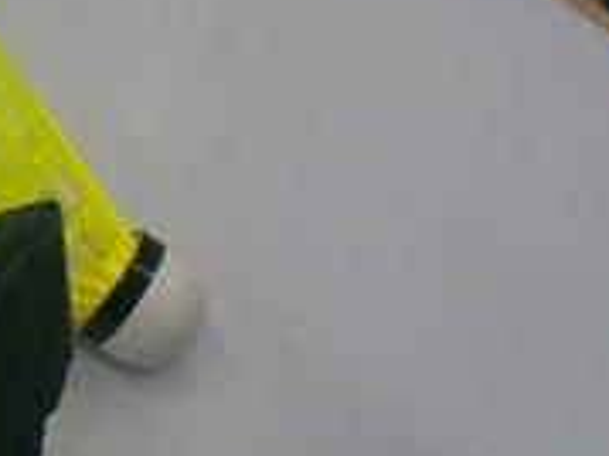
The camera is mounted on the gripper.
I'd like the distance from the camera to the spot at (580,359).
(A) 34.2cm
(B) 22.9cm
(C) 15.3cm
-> B
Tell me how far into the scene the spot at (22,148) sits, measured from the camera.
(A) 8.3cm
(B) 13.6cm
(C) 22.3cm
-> B
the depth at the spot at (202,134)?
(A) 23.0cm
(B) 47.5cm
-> A
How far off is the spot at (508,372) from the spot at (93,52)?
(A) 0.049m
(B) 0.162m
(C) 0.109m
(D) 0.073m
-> B
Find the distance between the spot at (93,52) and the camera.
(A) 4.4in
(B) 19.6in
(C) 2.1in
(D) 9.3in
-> D
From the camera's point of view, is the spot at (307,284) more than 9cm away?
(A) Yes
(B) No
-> A
